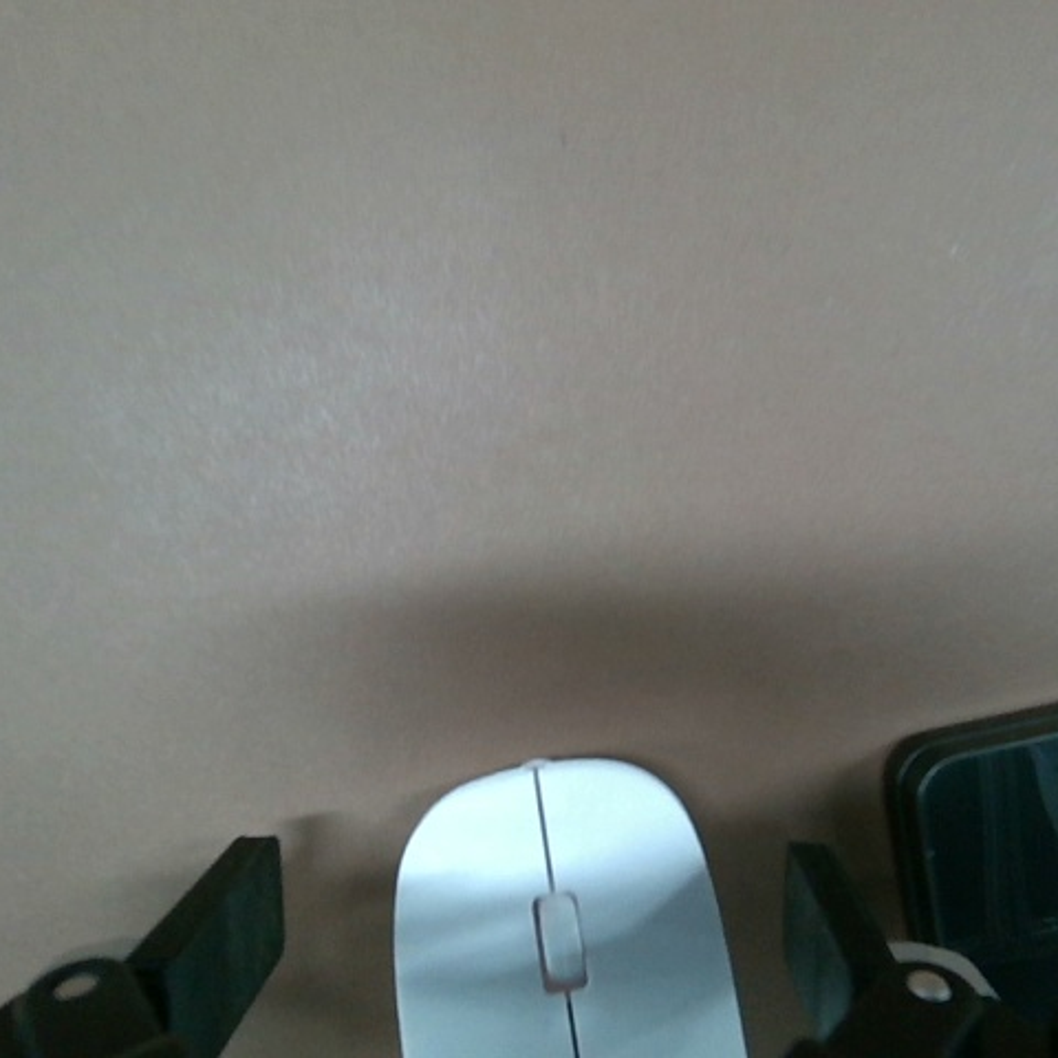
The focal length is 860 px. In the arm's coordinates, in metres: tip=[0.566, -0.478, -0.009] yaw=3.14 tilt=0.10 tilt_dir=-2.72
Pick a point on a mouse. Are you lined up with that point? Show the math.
Mouse: at (563, 929)
Spot straight below the gripper: (535, 861)
Offset right in the picture: about 0.005 m
Offset up in the picture: about -0.008 m
Picture right, in the arm's axes = (cos(yaw), sin(yaw)) = (cos(3.14), sin(3.14)) = (-1.000, 0.002)
Picture up, in the arm's axes = (-sin(yaw), cos(yaw)) = (-0.002, -1.000)
Move = offset right * picture right + offset up * picture up = 0.005 * (-1.000, 0.002) + (-0.008) * (-0.002, -1.000) = (-0.005, 0.008) m
New position = tip + move = (0.566, -0.478) + (-0.005, 0.008) = (0.561, -0.470) m
Length of the move = sqrt((-0.005)^2 + 0.008^2) = 0.009 m
Lined up (within 0.02 m)? 0.009 < 0.02, so yes
